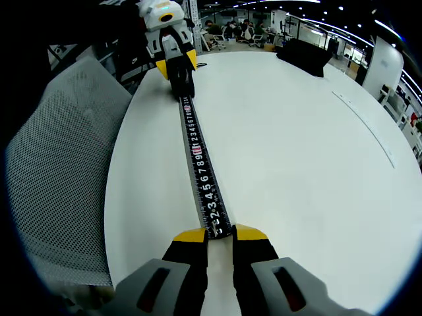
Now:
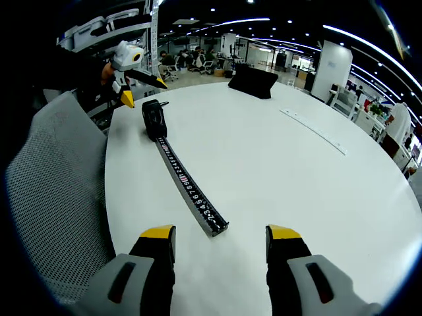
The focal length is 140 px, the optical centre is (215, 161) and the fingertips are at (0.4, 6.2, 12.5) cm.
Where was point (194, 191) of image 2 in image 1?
[205, 171]
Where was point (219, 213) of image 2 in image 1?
[226, 213]
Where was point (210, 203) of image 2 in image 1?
[220, 193]
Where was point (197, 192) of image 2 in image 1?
[208, 172]
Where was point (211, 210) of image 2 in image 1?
[219, 204]
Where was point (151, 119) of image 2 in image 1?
[175, 75]
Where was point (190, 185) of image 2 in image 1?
[202, 161]
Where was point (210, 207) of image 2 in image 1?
[218, 199]
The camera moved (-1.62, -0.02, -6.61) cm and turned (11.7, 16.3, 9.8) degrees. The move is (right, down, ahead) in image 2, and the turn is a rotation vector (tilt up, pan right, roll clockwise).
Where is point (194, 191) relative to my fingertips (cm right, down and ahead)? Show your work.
Match in image 1: (205, 171)
Lens distortion: small
Corrected for the turn = (205, 171) rotated by (-11.7, -16.3, -9.8) degrees = (167, 208)
Disparity in x = 167 - 194 = -27 px
Pixels from centre = 167 - 215 = -48 px
Depth = (focal length × move right - pixels from centre × move ahead) / disparity = (140 × (-1.62) - (-48) × (-6.61)) / (-27) = (-226.8 - 317.28) / (-27) = -544.08 / (-27) = 20.2 cm
Right of the camera = (x - centre x) × depth / focal length = (194 - 215) × 20.2 / 140 = -3.0 cm
Down from the camera = (y - centre y) × depth / focal length = (191 - 161) × 20.2 / 140 = 4.3 cm
Offset = (right, down, depth) - fingertips = (-3.0, 4.3, 20.2) - (0.4, 6.2, 12.5) = (-3.4, -1.9, 7.7) cm
Between the fingers? no
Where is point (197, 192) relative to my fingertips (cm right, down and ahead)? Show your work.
Match in image 1: (208, 172)
Lens distortion: small
Corrected for the turn = (208, 172) rotated by (-11.7, -16.3, -9.8) degrees = (170, 208)
Disparity in x = 170 - 197 = -27 px
Pixels from centre = 170 - 215 = -45 px
Depth = (focal length × move right - pixels from centre × move ahead) / disparity = (140 × (-1.62) - (-45) × (-6.61)) / (-27) = (-226.8 - 297.45) / (-27) = -524.25 / (-27) = 19.4 cm
Right of the camera = (x - centre x) × depth / focal length = (197 - 215) × 19.4 / 140 = -2.5 cm
Down from the camera = (y - centre y) × depth / focal length = (192 - 161) × 19.4 / 140 = 4.3 cm
Offset = (right, down, depth) - fingertips = (-2.5, 4.3, 19.4) - (0.4, 6.2, 12.5) = (-2.9, -1.9, 6.9) cm
Between the fingers? no
